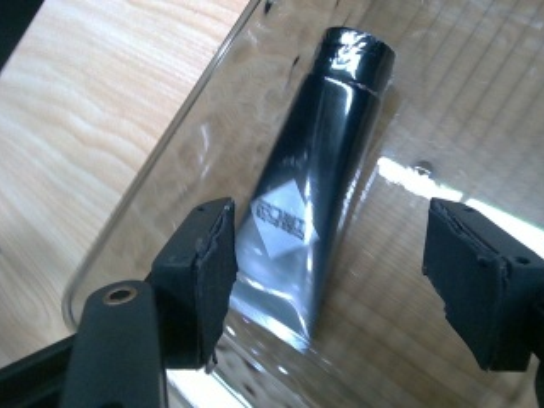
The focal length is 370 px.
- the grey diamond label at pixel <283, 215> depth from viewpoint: 0.170 m.
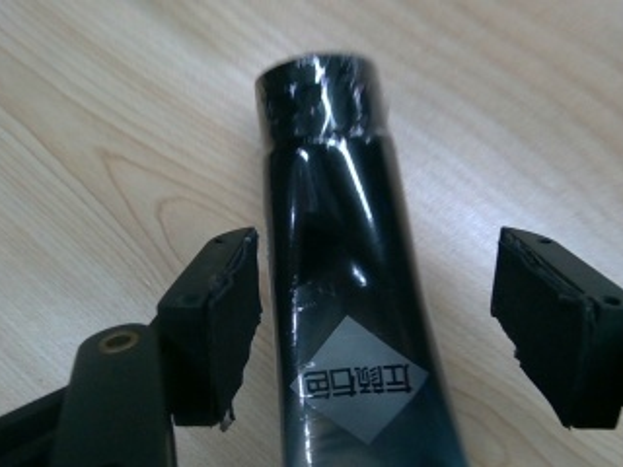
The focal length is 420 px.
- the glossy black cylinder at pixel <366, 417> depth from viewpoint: 0.108 m.
